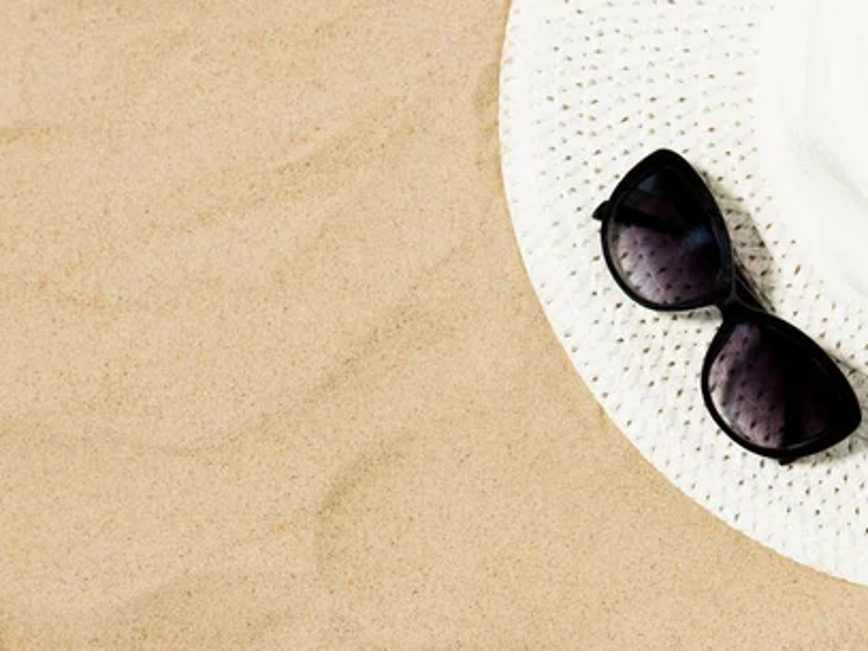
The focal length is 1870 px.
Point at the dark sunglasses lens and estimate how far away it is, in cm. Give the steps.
Position in the image: (779, 389)
Endpoints: (713, 353), (852, 430)
Apparent size = sqrt((852 - 713)^2 + (430 - 353)^2) = 159 px
Real size: about 6.4 cm
Distance from the camera = focal length * real size / apparent size = 1870 * 6.4 / 159 = 75.3 cm
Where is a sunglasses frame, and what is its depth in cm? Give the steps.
Position in the image: (730, 306)
Endpoints: (632, 169), (828, 449)
Apparent size = sqrt((828 - 632)^2 + (449 - 169)^2) = 342 px
Real size: about 13.7 cm
Distance from the camera = focal length * real size / apparent size = 1870 * 13.7 / 342 = 74.9 cm
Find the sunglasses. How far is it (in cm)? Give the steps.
Position in the image: (749, 338)
Endpoints: (625, 178), (822, 451)
Apparent size = sqrt((822 - 625)^2 + (451 - 178)^2) = 337 px
Real size: about 13.6 cm
Distance from the camera = focal length * real size / apparent size = 1870 * 13.6 / 337 = 75.5 cm
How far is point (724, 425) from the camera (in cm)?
76.0
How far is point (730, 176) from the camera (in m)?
0.76
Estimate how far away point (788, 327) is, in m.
0.75
